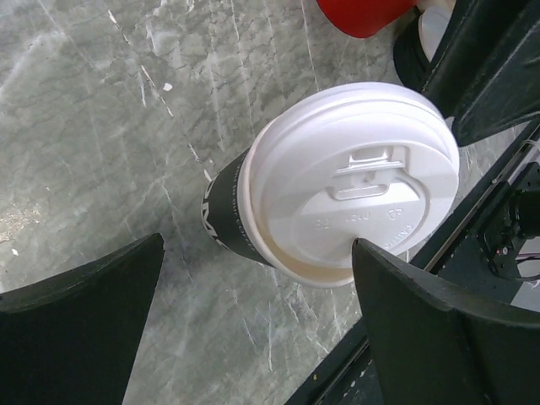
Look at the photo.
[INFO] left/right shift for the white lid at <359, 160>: 3.9 centimetres right
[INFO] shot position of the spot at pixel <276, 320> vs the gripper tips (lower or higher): lower
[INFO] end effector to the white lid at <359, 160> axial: 0.8 centimetres
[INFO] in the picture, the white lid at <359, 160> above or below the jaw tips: above
